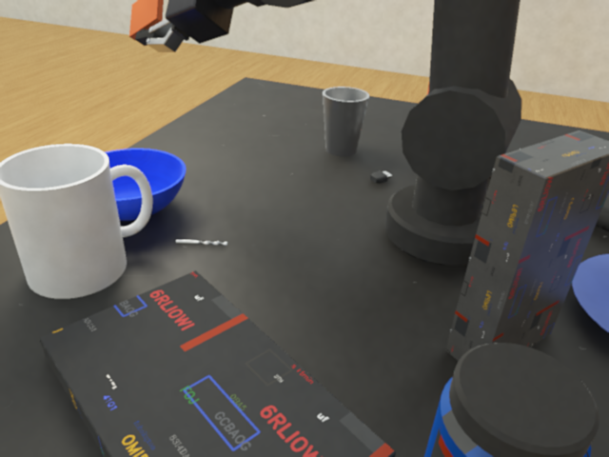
Where along the depth axis is the cup at pixel (343, 119), counting from the camera?
71.5 centimeters
Where along the depth axis is the mug at pixel (68, 217), counting from the camera?
42.7 centimeters
Where along the depth axis is the tile at pixel (145, 15), counting from the camera?
62.3 centimeters
Where along the depth axis is the box at pixel (530, 241), counting from the camera?
34.0 centimeters
Where along the depth axis is the spot at pixel (112, 343), counting from the camera?
39.3 centimeters
Where along the depth axis is the spot at pixel (58, 146), counting from the camera?
47.8 centimeters
How far would I have to move to get from the tile at pixel (145, 15) to the spot at pixel (523, 386) in a straight line?
59.3 centimeters
The spot at pixel (17, 161) — depth?
46.0 centimeters
